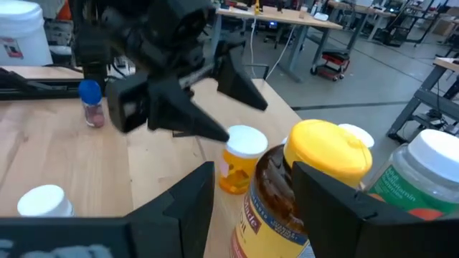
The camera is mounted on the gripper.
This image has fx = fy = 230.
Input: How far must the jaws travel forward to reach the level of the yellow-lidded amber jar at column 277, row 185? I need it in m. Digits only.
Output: 0.025
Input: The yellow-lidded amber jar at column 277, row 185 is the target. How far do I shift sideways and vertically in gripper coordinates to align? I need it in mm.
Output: 18 to the right, then 25 down
